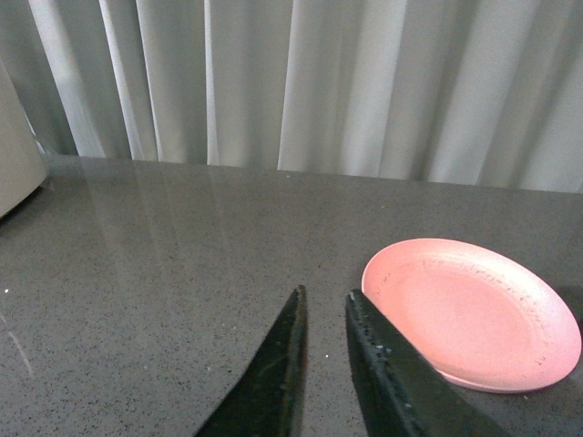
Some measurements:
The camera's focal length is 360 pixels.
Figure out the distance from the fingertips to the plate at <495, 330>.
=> Approx. 37.3 cm
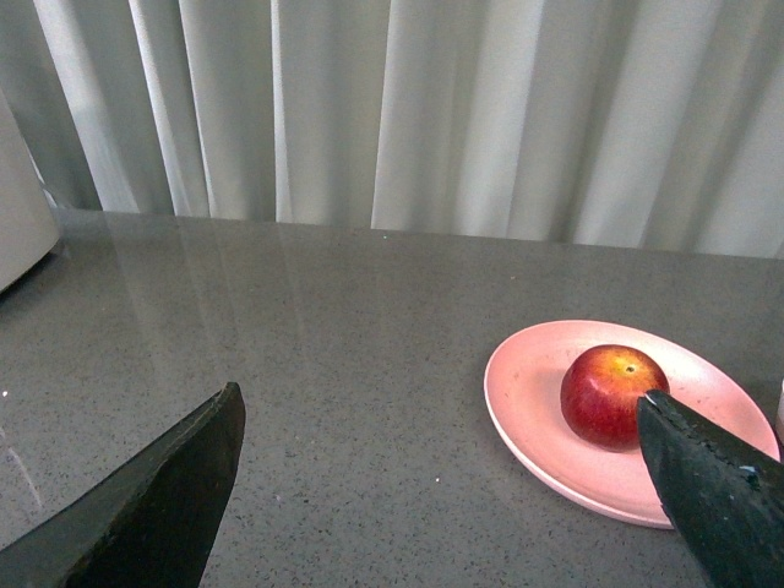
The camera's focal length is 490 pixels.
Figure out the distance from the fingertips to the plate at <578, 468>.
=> Approx. 31.8 cm
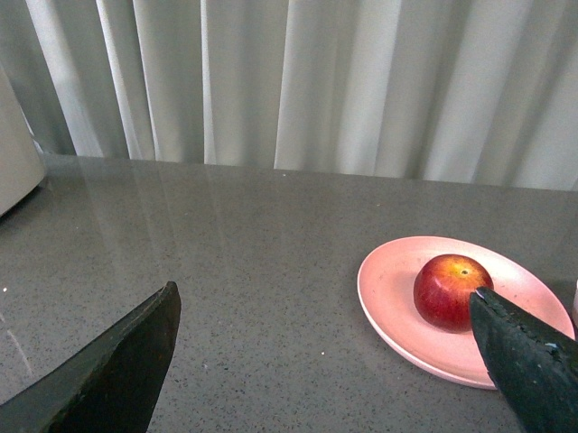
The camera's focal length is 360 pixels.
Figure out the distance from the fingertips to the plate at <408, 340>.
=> Approx. 31.5 cm
